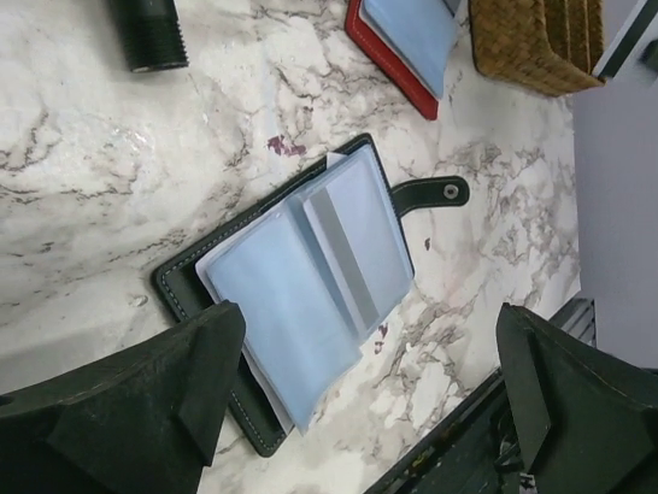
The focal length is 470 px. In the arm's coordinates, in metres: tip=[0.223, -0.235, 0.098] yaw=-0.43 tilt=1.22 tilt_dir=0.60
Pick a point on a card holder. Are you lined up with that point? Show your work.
Card holder: at (177, 286)
Going straight down, the gripper lands at: (204, 308)
Offset right in the image: about -0.016 m
Offset up in the image: about 0.009 m
Image right, in the arm's axes = (cos(yaw), sin(yaw)) = (cos(-0.43), sin(-0.43)) = (0.909, -0.417)
Image up, in the arm's axes = (-sin(yaw), cos(yaw)) = (0.417, 0.909)
Move = offset right * image right + offset up * image up = -0.016 * (0.909, -0.417) + 0.009 * (0.417, 0.909) = (-0.011, 0.015) m
New position = tip + move = (0.223, -0.235) + (-0.011, 0.015) = (0.212, -0.220) m
Distance to move = sqrt((-0.011)^2 + 0.015^2) = 0.019 m
Lined up (within 0.02 m)? 0.019 < 0.02, so yes
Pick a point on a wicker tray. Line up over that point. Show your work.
Wicker tray: at (536, 10)
Going straight down, the gripper lands at: (204, 308)
Offset right in the image: about 0.247 m
Offset up in the image: about 0.231 m
Image right, in the arm's axes = (cos(yaw), sin(yaw)) = (cos(-0.43), sin(-0.43)) = (0.909, -0.417)
Image up, in the arm's axes = (-sin(yaw), cos(yaw)) = (0.417, 0.909)
Move = offset right * image right + offset up * image up = 0.247 * (0.909, -0.417) + 0.231 * (0.417, 0.909) = (0.321, 0.107) m
New position = tip + move = (0.223, -0.235) + (0.321, 0.107) = (0.544, -0.128) m
Distance to move = sqrt(0.321^2 + 0.107^2) = 0.338 m
Lined up before moving (within 0.02 m)? 0.338 >= 0.02, so no
